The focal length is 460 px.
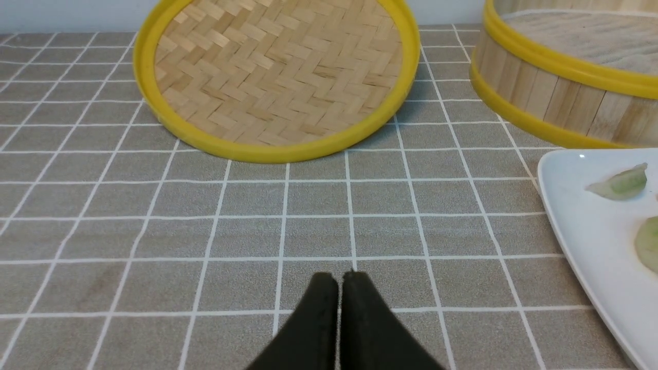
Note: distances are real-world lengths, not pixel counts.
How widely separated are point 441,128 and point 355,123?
80 mm

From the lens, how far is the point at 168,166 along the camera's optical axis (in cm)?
36.8

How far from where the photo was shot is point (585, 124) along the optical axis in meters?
0.37

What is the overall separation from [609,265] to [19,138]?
0.46 m

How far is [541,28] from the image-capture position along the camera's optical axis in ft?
1.64

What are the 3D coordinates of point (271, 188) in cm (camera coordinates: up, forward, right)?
(0.2, 34.9, -4.5)

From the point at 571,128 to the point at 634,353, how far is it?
20.6cm

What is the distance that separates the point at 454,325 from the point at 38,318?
23.6 centimetres

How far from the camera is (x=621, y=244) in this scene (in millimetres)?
302

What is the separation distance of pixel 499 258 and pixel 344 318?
224 mm

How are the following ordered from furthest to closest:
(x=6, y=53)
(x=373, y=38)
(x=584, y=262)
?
(x=6, y=53) → (x=373, y=38) → (x=584, y=262)

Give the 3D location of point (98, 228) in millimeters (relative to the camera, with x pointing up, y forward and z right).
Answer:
(-26, 316, -157)

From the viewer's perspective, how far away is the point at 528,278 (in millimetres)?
289

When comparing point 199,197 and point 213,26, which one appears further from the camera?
point 213,26

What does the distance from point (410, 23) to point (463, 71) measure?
0.09 meters

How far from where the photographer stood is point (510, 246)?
0.31 m

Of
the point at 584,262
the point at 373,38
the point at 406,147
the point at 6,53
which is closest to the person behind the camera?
the point at 584,262

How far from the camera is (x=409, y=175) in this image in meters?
0.36

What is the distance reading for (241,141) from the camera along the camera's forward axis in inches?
15.10

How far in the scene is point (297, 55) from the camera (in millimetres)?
458

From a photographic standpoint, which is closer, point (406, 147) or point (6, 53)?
point (406, 147)

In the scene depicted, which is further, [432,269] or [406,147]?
[406,147]

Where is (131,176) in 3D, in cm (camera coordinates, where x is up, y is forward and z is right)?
(1.2, 35.9, -15.3)
